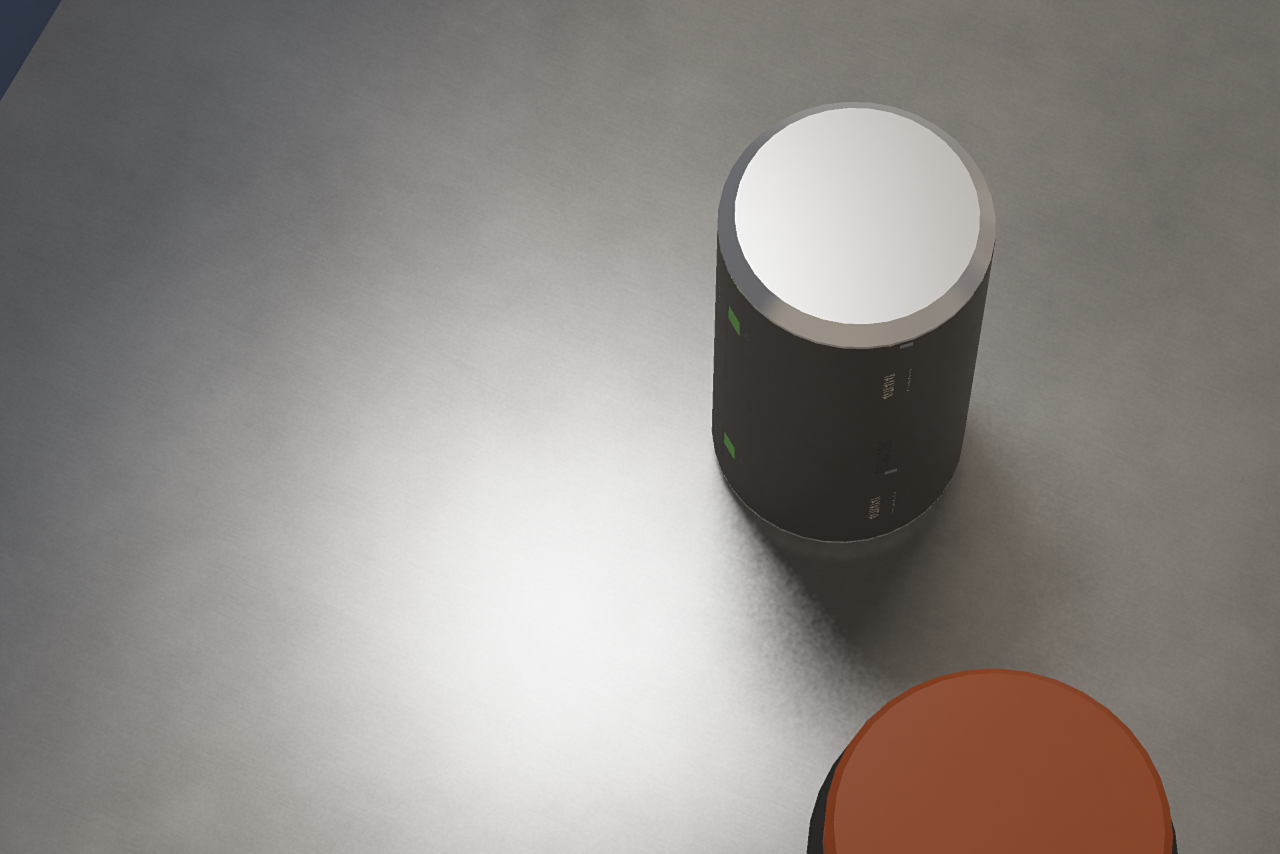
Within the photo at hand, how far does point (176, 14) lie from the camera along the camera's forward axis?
1130 millimetres

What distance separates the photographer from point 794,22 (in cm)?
112.8

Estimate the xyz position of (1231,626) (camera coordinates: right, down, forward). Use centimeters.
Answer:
(15.2, 5.1, 105.1)

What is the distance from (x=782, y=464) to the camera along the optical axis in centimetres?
102.2

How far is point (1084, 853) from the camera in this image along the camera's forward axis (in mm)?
911

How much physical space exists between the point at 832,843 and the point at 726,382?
14.8cm

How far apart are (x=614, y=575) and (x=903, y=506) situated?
7.7cm

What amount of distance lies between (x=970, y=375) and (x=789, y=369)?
0.062 metres

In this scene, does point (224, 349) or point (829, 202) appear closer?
point (829, 202)

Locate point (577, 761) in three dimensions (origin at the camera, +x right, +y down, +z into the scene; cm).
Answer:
(-1.6, 8.5, 103.5)

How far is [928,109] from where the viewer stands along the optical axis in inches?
43.94

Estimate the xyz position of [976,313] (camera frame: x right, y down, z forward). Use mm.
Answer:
(80, -27, 976)

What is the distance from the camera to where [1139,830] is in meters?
0.913

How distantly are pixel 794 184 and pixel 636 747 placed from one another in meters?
0.160

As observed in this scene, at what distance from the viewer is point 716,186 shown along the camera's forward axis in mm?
1106

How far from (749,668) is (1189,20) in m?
0.229

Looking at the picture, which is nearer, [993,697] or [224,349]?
[993,697]

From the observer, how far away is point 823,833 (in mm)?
921

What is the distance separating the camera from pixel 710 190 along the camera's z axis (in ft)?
3.628

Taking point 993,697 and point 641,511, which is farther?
point 641,511

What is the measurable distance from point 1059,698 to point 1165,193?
0.223m
